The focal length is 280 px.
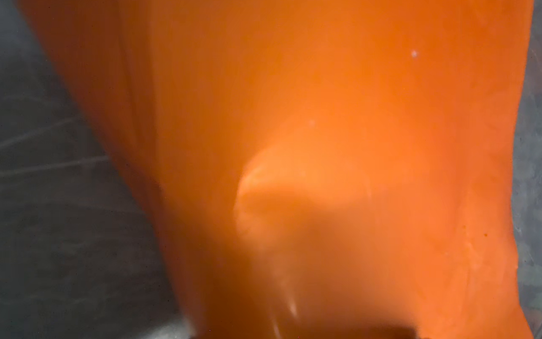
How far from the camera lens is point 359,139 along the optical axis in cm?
6.1

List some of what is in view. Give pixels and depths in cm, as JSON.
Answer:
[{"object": "paper", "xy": [311, 115], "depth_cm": 5.6}]

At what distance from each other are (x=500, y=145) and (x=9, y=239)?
16.7 centimetres

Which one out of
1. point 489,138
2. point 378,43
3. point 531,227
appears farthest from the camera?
point 531,227

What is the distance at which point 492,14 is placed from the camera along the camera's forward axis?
0.077 meters

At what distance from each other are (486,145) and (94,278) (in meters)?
0.145

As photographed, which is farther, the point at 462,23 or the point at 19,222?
the point at 19,222

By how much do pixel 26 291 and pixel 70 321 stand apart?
0.63 inches

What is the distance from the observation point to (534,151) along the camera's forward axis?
0.334 metres

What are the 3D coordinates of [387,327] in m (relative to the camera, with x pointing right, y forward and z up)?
(0.033, 0.074, -0.042)

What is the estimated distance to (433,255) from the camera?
8.1 centimetres

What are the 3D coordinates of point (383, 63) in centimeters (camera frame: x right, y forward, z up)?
(2.5, 6.2, 2.2)

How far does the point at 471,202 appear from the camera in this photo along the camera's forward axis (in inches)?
3.54

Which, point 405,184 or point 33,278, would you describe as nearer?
point 405,184

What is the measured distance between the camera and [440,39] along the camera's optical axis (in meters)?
0.070

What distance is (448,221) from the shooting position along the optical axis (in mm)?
83

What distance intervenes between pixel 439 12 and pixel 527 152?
37.3 centimetres

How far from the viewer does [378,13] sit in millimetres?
61
